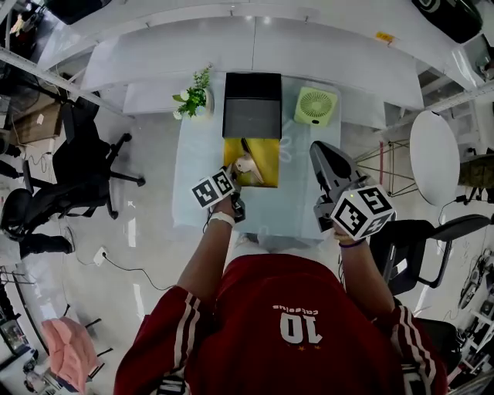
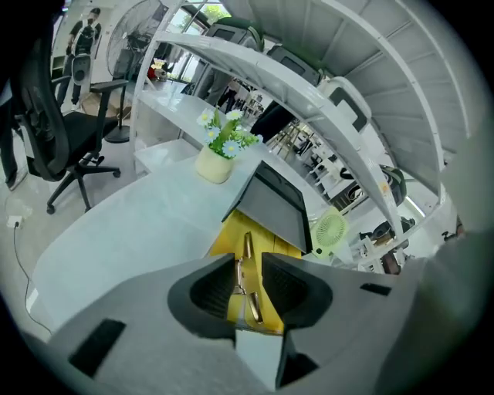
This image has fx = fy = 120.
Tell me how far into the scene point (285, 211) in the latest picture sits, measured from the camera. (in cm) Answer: Approximately 30.3 cm.
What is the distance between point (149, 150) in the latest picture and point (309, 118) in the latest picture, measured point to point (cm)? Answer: Around 128.0 cm.
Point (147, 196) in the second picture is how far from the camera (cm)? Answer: I'd estimate 18.2 cm.
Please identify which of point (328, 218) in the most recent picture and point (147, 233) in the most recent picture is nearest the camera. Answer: The closer one is point (147, 233) in the most recent picture.
